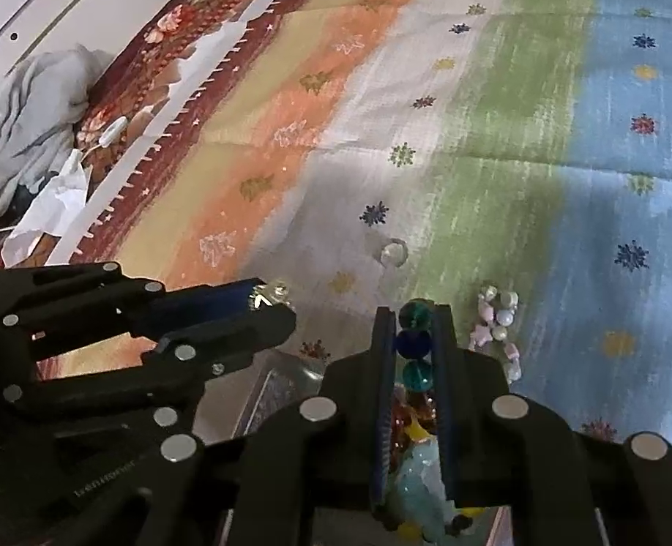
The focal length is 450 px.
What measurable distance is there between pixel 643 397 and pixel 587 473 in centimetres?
19.5

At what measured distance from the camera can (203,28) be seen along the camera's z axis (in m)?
0.667

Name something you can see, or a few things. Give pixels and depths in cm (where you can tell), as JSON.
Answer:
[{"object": "clear ring", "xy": [394, 250]}, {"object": "pale beads", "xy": [500, 325], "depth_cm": 26.8}]

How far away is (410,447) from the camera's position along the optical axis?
25.3 cm

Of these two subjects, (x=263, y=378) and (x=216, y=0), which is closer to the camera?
(x=263, y=378)

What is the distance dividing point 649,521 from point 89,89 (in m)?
0.913

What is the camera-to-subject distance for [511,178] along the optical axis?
308 millimetres

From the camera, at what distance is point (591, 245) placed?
261mm

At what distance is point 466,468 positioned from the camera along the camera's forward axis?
0.070 m

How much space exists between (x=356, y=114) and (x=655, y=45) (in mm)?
301

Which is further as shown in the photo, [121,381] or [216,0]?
[216,0]

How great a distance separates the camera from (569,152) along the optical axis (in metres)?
0.294

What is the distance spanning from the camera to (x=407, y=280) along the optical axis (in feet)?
1.022

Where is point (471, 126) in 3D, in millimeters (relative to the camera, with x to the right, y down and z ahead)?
(110, -120, 343)

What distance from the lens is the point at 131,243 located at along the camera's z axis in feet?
1.490

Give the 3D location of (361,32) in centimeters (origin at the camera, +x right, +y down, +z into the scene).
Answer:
(2.2, -28.0, 47.4)

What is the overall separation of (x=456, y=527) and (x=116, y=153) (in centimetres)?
59.3
